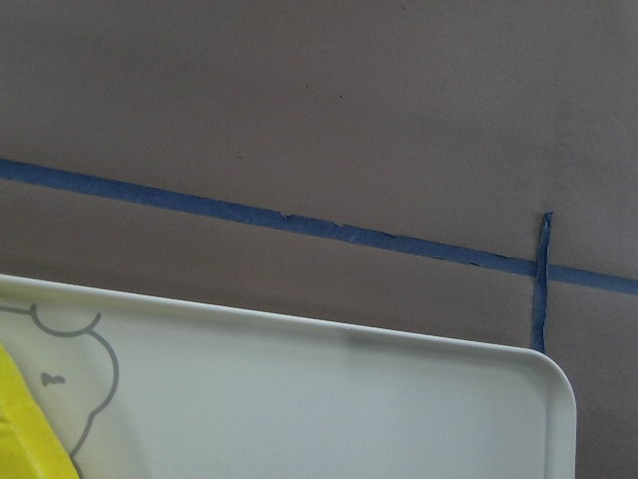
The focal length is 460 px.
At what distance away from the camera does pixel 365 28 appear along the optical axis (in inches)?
11.32

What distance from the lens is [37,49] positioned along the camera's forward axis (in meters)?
0.240

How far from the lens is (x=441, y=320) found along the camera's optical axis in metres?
0.269

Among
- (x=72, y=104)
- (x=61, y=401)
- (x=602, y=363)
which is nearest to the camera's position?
(x=61, y=401)

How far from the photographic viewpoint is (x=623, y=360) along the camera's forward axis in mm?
294

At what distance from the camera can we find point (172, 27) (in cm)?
25.9

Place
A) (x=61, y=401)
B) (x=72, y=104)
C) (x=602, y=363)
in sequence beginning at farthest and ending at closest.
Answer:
(x=602, y=363) → (x=72, y=104) → (x=61, y=401)

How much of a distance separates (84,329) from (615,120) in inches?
14.13

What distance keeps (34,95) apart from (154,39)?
0.225ft

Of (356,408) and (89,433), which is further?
(356,408)

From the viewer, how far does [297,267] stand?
0.254 m

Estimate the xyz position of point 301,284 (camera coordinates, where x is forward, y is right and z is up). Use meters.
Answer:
(0.253, -0.010, -0.023)

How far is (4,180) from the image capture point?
0.227 meters

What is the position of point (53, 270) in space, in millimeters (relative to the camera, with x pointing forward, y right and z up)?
(225, -130, -14)

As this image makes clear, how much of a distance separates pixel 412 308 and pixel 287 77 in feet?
0.500

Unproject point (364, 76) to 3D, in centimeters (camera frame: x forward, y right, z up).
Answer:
(28.2, 2.7, 10.1)

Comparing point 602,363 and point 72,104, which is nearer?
point 72,104

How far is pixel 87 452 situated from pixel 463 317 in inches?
8.18

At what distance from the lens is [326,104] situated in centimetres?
27.3

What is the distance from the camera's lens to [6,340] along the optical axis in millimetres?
215

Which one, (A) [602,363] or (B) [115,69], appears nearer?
(B) [115,69]

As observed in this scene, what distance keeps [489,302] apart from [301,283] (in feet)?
0.379

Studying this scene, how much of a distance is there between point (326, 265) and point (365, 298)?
0.029 meters
